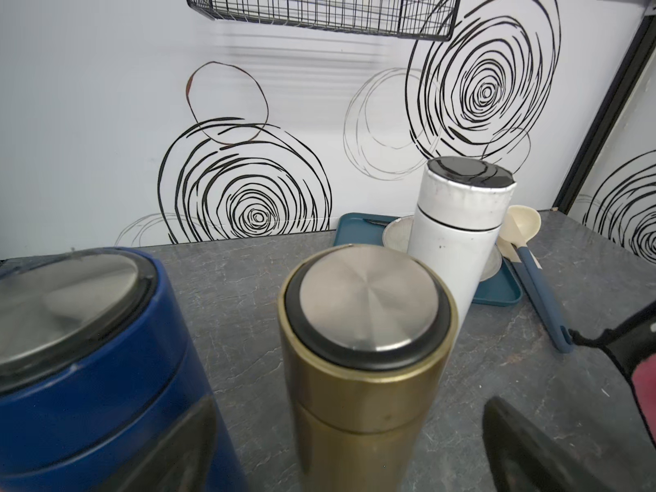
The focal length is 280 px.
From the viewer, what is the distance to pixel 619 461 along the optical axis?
0.767ft

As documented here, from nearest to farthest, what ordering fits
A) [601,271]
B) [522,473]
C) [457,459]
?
[522,473] → [457,459] → [601,271]

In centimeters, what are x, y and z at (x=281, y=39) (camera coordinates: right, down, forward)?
(-6.9, -29.9, 43.4)

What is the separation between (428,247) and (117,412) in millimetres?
188

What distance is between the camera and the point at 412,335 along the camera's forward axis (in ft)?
0.267

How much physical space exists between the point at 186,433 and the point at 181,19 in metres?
0.503

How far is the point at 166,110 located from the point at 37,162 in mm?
210

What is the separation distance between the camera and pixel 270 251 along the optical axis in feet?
1.652

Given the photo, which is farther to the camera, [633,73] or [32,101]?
[633,73]

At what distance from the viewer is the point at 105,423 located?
3.48 inches

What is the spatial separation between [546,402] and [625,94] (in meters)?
0.650

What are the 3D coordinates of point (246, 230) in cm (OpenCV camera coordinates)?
(-16.4, -2.9, 57.7)

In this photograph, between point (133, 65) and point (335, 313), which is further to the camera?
point (133, 65)

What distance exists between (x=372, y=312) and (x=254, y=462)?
0.241 metres

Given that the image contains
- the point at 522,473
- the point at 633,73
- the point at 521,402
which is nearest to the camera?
the point at 522,473

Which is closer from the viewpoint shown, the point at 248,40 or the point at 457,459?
the point at 457,459

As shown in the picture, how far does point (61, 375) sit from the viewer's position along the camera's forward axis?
0.078 m

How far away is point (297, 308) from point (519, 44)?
646mm

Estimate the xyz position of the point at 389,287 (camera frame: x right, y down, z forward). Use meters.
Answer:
(0.022, 0.014, 0.096)

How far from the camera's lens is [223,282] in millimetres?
441

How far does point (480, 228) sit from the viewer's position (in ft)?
0.593

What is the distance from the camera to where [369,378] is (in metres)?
0.075

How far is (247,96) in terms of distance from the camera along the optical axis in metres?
0.468
